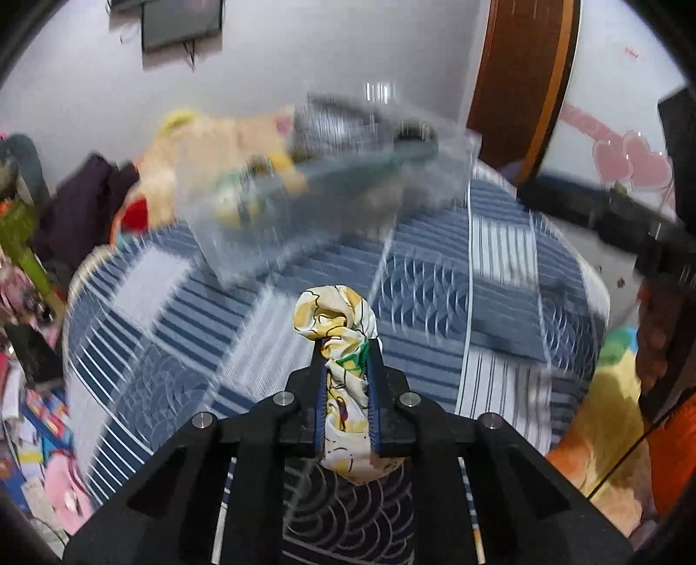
Of the two, the bunched yellow-and-white patterned cloth near x=332, y=317 and the blue-and-white bed cover near x=435, y=278, which one is farther back? The blue-and-white bed cover
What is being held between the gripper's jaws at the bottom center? A bunched-up patterned cloth
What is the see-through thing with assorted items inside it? A clear plastic bin
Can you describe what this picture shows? A black gripper holds a bunched yellow-and-white cloth above a blue-and-white patterned cover, with a blurry clear plastic bin behind it, clutter on the left, and another black device in a person's hand on the right.
